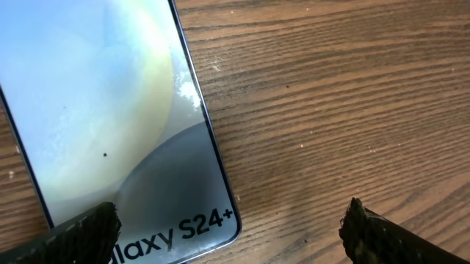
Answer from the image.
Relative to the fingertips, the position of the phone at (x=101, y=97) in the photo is higher.
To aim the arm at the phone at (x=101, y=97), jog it 2 inches left and 2 inches up.
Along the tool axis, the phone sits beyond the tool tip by 1 inch.
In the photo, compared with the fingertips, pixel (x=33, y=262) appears lower.
